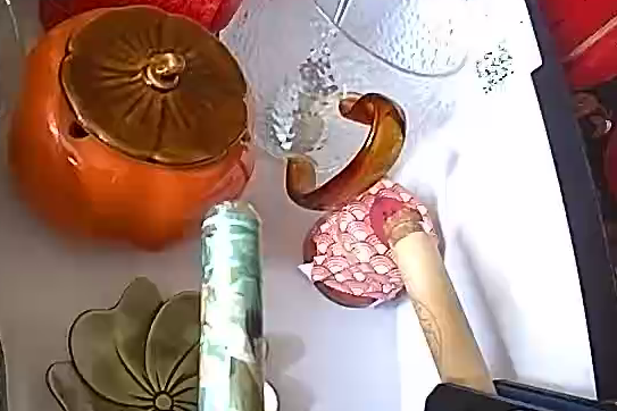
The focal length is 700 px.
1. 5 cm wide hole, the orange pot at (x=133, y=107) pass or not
no
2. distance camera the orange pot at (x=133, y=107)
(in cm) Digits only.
21
